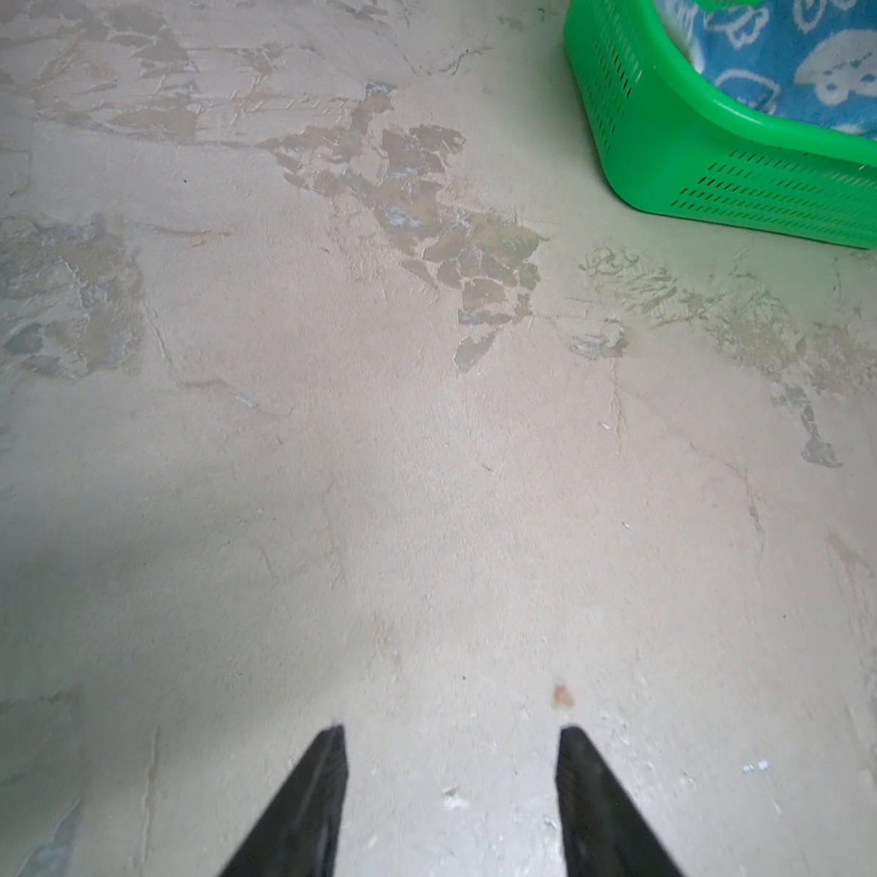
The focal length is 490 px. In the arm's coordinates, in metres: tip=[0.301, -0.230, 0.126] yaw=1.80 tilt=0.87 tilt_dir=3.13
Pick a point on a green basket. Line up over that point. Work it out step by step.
Green basket: pixel (697, 156)
Where the gripper would land: (368, 667)
Error right in the picture ≈ 0.180 m
Error up in the picture ≈ 0.265 m
Picture right, in the arm's axes = (cos(yaw), sin(yaw)) = (cos(1.80), sin(1.80)) = (-0.227, 0.974)
Picture up, in the arm's axes = (-sin(yaw), cos(yaw)) = (-0.974, -0.227)
Move = error right × picture right + error up × picture up = 0.180 × (-0.227, 0.974) + 0.265 × (-0.974, -0.227) = (-0.299, 0.115) m
Target = tip + move = (0.301, -0.230) + (-0.299, 0.115) = (0.002, -0.115) m
Length of the move = √((-0.299)² + 0.115²) = 0.320 m
Lined up before the move (within 0.02 m)? 0.320 ≥ 0.02, so no
